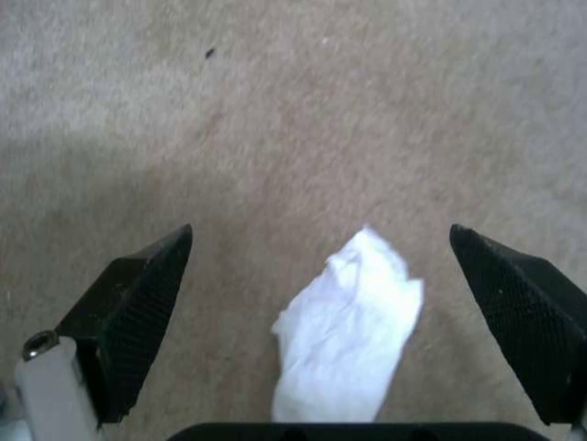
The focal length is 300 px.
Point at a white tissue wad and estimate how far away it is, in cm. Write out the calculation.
Position in the image: (343, 331)
Edge pixels: (286, 309), (400, 357)
Apparent size = √((400 − 286)² + (357 − 309)²) = 124 px
True size ≈ 7.0 cm
Distance from the camera = focal length × true size / apparent size = 300 × 7.0 / 124 = 16.9 cm
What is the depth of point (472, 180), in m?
0.231
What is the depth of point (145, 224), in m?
0.226
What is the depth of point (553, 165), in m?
0.232
